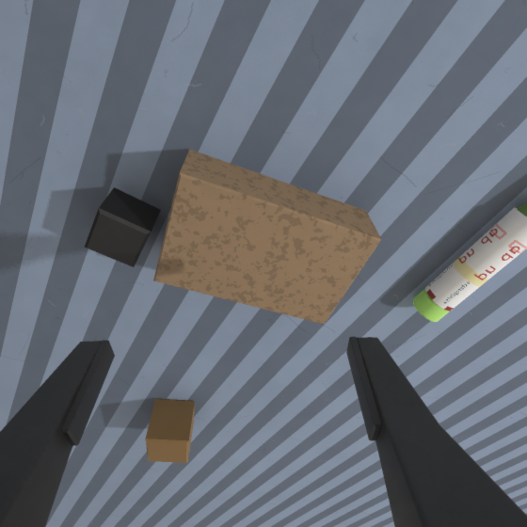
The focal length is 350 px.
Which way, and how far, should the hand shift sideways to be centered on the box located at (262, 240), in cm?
right 1.1 cm
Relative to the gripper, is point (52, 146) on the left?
yes
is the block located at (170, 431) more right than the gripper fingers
no
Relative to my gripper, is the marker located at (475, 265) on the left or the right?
right
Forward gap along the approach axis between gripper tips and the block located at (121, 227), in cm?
5.5 cm
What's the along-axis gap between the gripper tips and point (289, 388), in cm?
8.0 cm
